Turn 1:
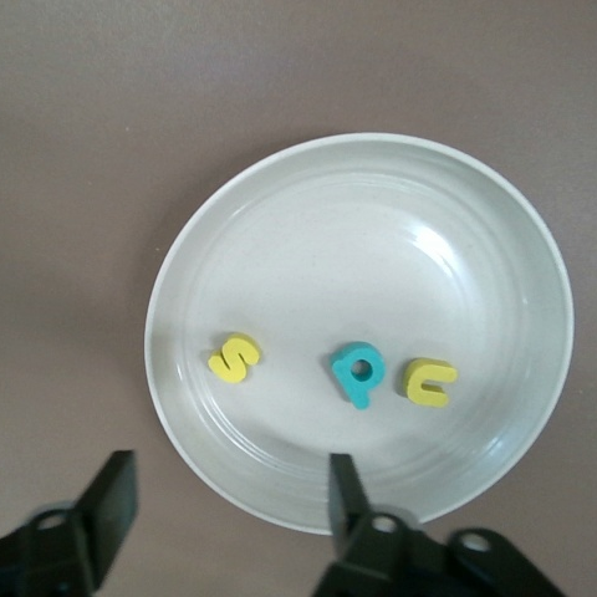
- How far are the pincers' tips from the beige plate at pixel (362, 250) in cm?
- 12.1 cm.
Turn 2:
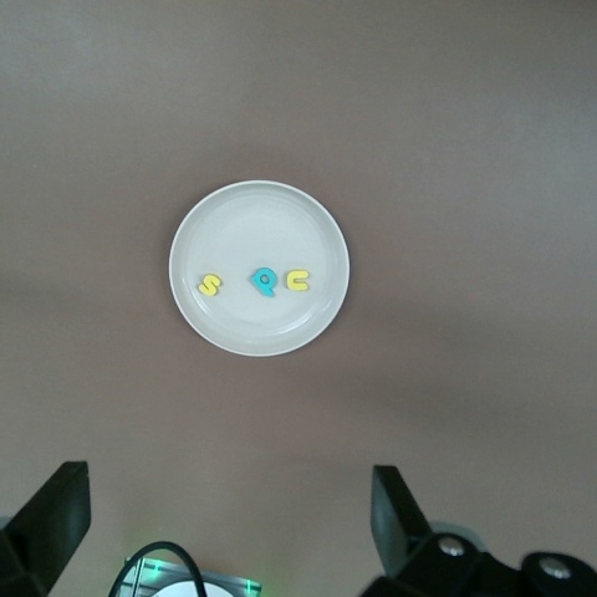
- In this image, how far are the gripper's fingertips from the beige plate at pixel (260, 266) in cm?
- 39.7 cm.
